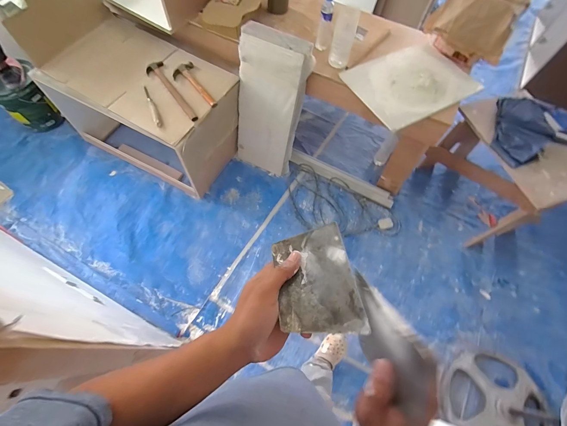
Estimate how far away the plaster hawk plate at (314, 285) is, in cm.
34.2
